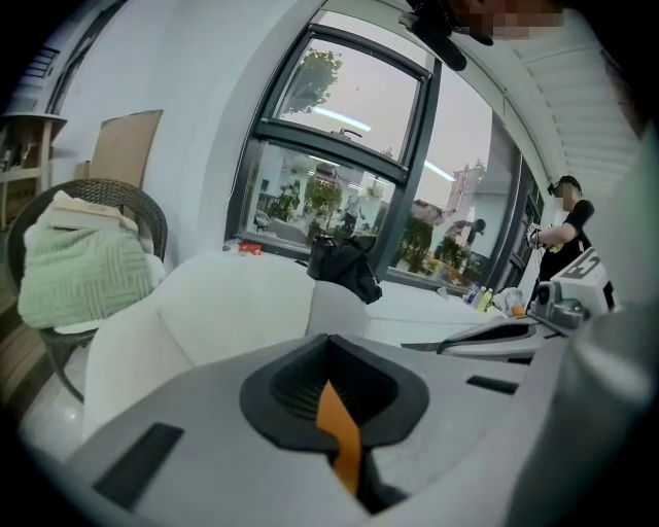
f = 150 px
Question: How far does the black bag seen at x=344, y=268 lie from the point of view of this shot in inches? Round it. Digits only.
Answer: 24

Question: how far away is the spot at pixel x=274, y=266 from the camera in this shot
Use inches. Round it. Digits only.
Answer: 19

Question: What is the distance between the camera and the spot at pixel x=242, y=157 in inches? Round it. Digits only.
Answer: 25

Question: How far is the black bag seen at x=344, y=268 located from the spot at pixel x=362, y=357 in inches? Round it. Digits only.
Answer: 21

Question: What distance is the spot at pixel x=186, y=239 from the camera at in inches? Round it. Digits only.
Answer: 19

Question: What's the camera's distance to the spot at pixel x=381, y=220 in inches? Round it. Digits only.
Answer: 38

